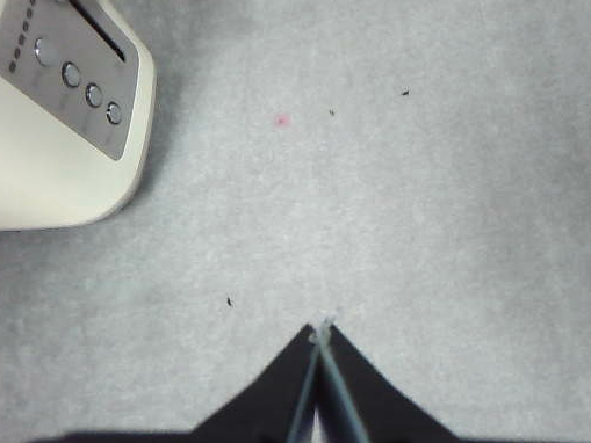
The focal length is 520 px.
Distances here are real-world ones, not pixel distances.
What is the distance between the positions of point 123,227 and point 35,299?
79 mm

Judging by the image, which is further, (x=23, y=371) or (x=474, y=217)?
(x=23, y=371)

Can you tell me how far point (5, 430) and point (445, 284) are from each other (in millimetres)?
303

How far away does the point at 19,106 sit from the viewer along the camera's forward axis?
0.26m

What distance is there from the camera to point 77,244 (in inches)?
15.23

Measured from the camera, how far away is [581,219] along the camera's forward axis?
1.016ft

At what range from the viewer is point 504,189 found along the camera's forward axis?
32.6 centimetres

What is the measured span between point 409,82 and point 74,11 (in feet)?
0.69

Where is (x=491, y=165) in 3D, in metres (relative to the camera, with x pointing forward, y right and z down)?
(0.333, 0.127, -0.037)

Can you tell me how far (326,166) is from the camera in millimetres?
360

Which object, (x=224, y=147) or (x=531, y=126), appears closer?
(x=531, y=126)

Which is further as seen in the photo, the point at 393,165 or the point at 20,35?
the point at 393,165

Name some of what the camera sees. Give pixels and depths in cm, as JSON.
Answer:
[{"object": "button", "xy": [71, 74], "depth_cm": 29.5}]

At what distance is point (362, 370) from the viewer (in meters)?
0.10

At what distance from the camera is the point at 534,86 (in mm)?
342

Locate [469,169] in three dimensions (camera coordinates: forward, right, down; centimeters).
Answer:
(33.5, 11.3, -3.4)

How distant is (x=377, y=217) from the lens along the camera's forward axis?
340mm

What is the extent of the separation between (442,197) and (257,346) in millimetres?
153
